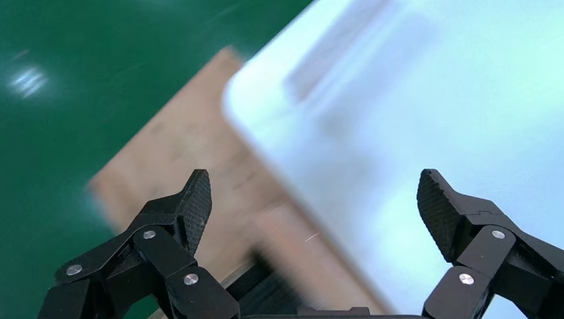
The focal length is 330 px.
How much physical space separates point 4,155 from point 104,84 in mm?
156

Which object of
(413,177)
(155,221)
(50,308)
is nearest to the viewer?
(50,308)

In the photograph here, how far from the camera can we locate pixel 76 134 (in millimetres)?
407

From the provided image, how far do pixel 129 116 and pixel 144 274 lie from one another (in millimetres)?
342

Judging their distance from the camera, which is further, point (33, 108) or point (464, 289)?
point (33, 108)

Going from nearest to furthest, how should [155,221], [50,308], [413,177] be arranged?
[50,308] < [155,221] < [413,177]

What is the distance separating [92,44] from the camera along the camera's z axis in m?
0.404

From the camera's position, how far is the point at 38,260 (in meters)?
0.410

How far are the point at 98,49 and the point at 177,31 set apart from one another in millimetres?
101

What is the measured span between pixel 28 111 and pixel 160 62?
181 millimetres

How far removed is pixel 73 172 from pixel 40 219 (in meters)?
0.072

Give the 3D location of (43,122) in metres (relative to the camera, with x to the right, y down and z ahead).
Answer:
(-0.296, -0.046, 0.410)

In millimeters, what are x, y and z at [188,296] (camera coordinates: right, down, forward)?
(-23, 34, 81)

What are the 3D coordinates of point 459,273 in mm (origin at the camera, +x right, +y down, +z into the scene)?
(47, 30, 85)

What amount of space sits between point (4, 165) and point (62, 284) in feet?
1.438

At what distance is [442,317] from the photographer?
72 millimetres

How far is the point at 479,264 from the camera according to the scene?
89mm

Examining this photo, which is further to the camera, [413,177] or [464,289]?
[413,177]

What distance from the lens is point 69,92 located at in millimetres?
407

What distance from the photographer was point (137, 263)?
0.100m

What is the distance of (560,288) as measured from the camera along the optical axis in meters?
0.089

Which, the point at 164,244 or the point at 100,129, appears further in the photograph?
the point at 100,129

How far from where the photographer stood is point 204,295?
3.20 inches
